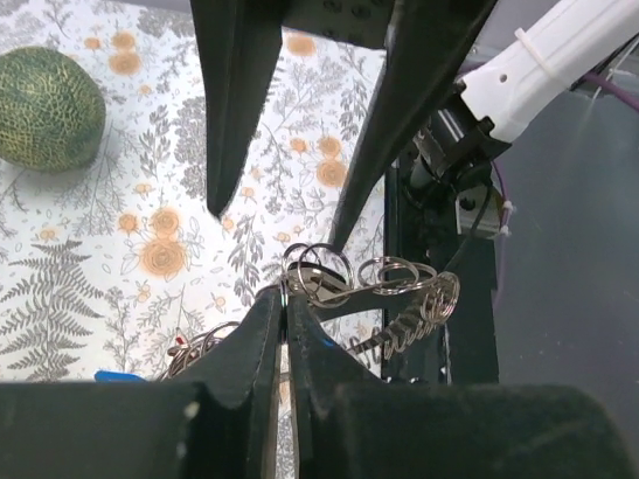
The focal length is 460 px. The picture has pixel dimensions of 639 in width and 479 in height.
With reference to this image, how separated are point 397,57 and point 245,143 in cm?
5.6

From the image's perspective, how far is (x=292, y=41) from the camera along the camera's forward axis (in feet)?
2.124

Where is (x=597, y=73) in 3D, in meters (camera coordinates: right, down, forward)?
(0.392, -0.235, 0.673)

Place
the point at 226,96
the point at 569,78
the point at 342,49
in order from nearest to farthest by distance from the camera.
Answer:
the point at 226,96, the point at 569,78, the point at 342,49

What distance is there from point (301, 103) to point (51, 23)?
34.9 centimetres

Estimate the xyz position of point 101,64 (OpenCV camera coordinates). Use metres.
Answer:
(-0.279, -0.223, 0.567)

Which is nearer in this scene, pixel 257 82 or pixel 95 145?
pixel 257 82

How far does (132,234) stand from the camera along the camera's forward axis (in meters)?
0.473

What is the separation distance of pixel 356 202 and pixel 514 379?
42.0cm

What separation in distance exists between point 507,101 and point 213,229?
0.311 m

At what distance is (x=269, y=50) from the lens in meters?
0.152

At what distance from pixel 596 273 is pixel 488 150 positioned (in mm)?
243

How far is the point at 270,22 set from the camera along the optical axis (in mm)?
147

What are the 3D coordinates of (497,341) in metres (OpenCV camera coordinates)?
(0.189, 0.109, 0.498)

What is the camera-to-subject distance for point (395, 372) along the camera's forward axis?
46.0 cm

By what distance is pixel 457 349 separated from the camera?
48.2 centimetres

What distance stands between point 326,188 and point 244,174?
3.83 inches

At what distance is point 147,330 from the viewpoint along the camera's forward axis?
0.431 m

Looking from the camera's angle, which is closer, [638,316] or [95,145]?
[95,145]

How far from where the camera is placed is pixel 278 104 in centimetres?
59.0

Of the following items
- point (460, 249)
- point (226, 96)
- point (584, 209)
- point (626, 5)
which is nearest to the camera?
point (226, 96)

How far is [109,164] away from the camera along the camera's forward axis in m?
0.505
